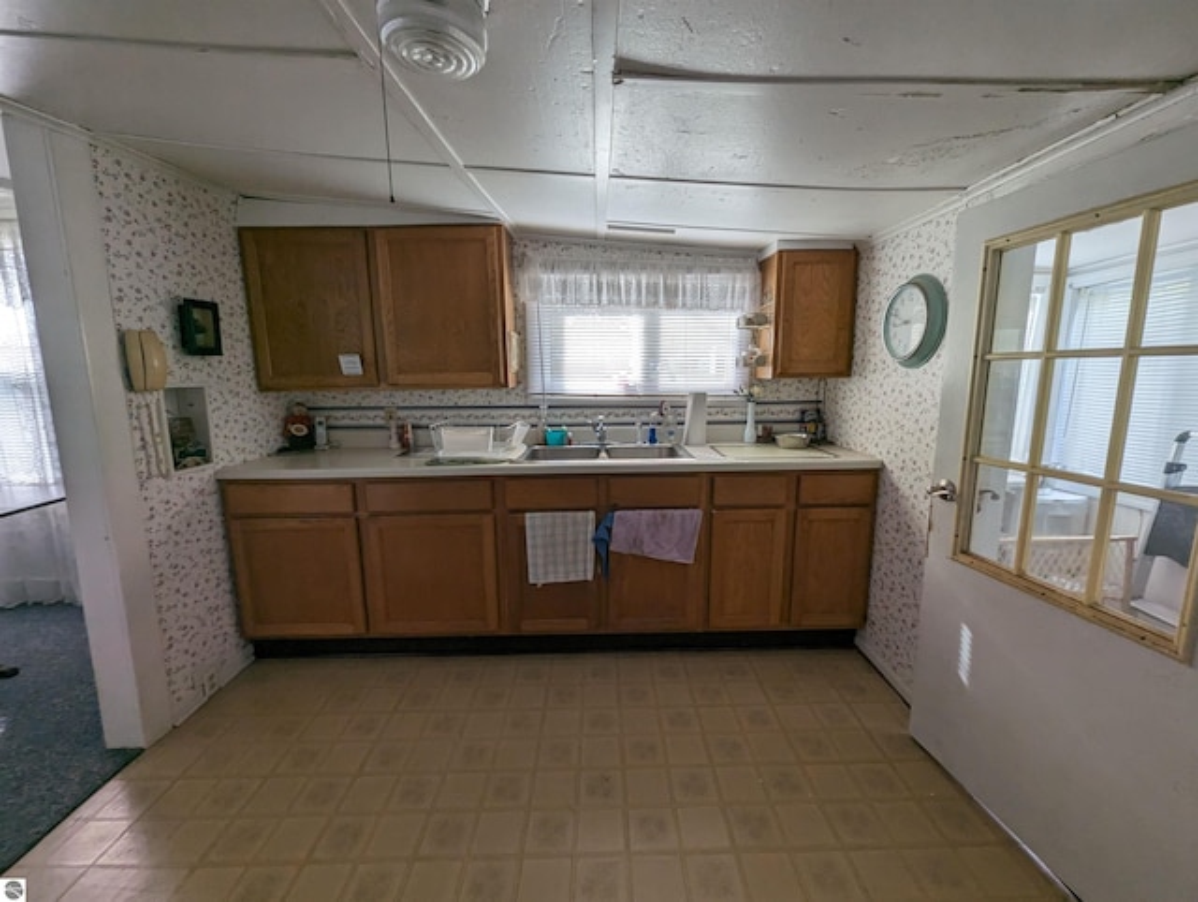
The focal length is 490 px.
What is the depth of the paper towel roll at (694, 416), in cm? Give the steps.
Opposite edges: (695, 392), (694, 446)
True span ≈ 30.0 cm
Apparent span = sqrt((695 - 694)^2 + (446 - 392)^2) = 54 px
Distance from the camera = focal length * true span / apparent span = 490 * 30.0 / 54 = 272.2 cm
